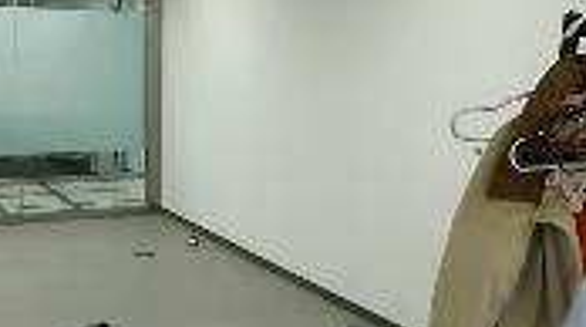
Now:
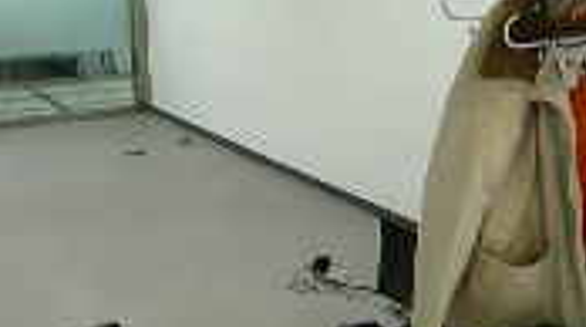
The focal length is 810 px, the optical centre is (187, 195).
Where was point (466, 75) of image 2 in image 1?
[473, 196]
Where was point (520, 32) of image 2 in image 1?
[525, 155]
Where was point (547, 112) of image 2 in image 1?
[552, 234]
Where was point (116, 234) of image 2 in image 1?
out of view
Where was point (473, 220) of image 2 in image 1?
out of view
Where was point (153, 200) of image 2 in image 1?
[159, 302]
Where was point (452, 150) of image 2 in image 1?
[459, 267]
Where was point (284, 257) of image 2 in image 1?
out of view
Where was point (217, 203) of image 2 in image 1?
[223, 308]
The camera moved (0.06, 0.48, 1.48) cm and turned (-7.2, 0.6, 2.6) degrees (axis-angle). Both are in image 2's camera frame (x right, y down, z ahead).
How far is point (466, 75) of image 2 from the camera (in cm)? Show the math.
In image 1: (473, 196)
Lens distortion: small
Corrected for the turn = (473, 196) rotated by (7.2, -0.6, -2.6) degrees = (463, 81)
Shift in y = 81 - 75 = 6 px, too small to triangulate
Depth by eye: about 115.2 cm
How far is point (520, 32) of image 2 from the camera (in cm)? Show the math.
In image 1: (525, 155)
Lens distortion: small
Corrected for the turn = (525, 155) rotated by (7.2, -0.6, -2.6) degrees = (516, 37)
Shift in y = 37 - 32 = 5 px, too small to triangulate
Depth by eye: about 106.6 cm
